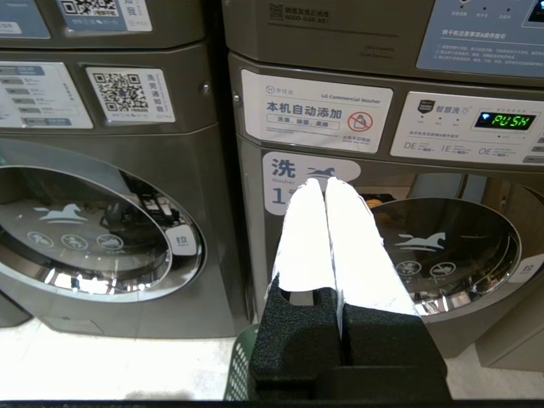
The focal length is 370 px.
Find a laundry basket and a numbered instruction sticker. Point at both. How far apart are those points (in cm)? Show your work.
Laundry basket: pixel (237, 370), depth ≈ 93.6 cm
Numbered instruction sticker: pixel (318, 114), depth ≈ 49.1 cm
Difference across the image ≈ 56.4 cm
Depth difference = 93.6 - 49.1 = 44.5 cm
Total distance = √(difference across the image² + depth difference²) = √(56.4² + 44.5²) = 71.8 cm
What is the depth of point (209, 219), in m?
0.738
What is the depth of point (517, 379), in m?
1.182
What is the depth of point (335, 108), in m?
0.481
